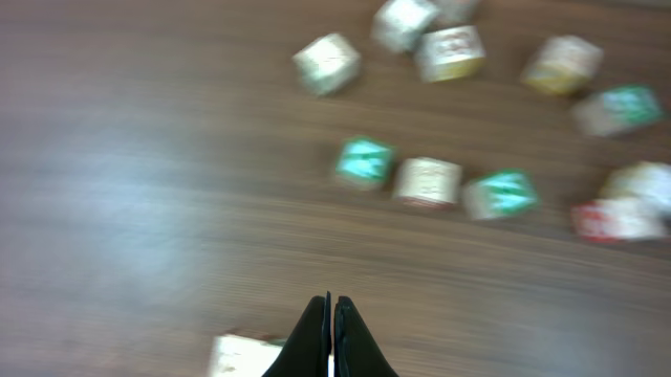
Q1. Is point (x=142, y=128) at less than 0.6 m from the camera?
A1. yes

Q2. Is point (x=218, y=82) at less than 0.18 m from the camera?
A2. no

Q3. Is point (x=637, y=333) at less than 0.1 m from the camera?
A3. no

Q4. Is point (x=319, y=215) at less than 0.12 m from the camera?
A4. no

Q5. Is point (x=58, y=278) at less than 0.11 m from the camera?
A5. no

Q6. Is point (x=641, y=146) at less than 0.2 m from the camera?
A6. no

